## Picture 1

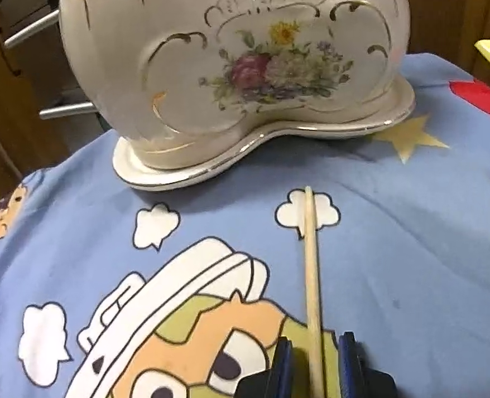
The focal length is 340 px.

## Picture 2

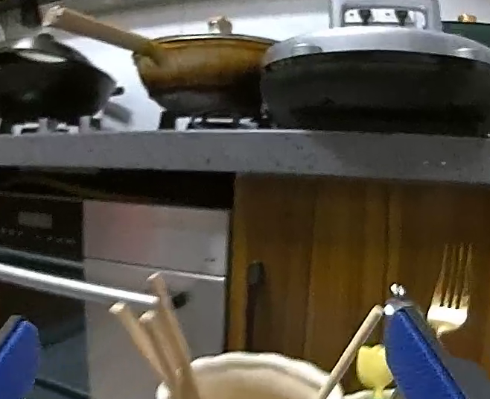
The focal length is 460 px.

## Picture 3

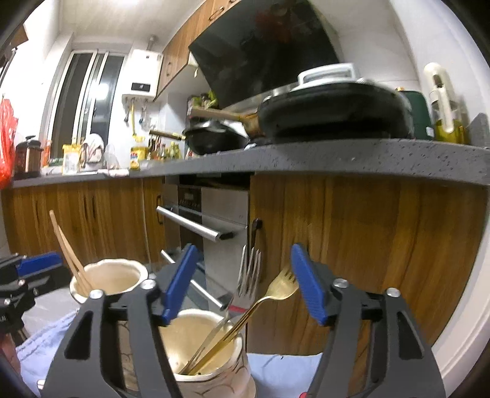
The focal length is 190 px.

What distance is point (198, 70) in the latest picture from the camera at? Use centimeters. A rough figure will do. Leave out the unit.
108
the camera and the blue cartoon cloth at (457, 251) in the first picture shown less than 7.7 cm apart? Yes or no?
No.
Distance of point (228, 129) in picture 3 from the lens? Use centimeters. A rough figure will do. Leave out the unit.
91
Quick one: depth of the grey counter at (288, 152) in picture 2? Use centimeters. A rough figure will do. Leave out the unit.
45
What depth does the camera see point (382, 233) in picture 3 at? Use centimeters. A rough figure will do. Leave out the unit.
20
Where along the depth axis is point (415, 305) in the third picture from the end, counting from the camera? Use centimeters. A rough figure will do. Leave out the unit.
12
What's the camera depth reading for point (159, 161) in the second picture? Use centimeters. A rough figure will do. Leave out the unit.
50
